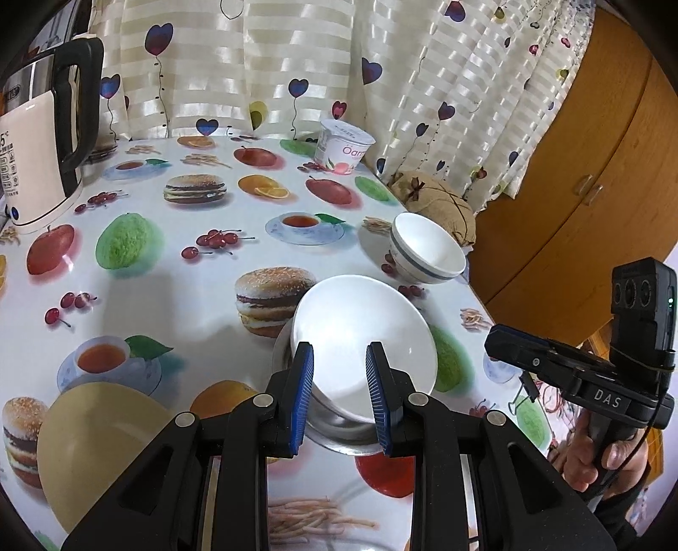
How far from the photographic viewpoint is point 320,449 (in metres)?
0.18

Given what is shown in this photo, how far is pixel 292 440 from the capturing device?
6.8cm

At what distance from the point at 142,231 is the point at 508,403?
1.677 ft

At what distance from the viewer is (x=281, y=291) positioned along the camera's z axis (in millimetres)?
261

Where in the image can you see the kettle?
[38,161]

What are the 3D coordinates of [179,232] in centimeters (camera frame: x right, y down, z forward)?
(-18.2, -6.1, 25.7)

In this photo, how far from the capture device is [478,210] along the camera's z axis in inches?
34.63

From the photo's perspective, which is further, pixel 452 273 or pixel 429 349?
pixel 452 273

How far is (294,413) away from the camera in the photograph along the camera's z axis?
7.6 centimetres

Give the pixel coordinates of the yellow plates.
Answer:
(98, 445)

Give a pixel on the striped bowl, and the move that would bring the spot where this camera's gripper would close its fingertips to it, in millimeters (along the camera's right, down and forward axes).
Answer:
[428,250], offset (135, -85, 234)

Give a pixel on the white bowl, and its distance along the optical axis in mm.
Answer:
(365, 335), 209 mm

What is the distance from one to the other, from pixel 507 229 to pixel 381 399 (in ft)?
3.52

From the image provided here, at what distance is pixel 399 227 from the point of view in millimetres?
331

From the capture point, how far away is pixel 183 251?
0.800 feet

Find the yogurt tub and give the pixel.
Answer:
(343, 146)

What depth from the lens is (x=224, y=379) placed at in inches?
7.29

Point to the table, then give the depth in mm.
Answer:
(140, 297), 193 mm

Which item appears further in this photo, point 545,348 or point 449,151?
point 449,151

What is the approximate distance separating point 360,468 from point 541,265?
1.00 m

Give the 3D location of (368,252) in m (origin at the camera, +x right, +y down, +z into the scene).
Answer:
(0.044, -0.044, 0.355)

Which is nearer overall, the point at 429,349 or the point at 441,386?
the point at 429,349

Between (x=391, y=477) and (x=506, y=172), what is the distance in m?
0.99
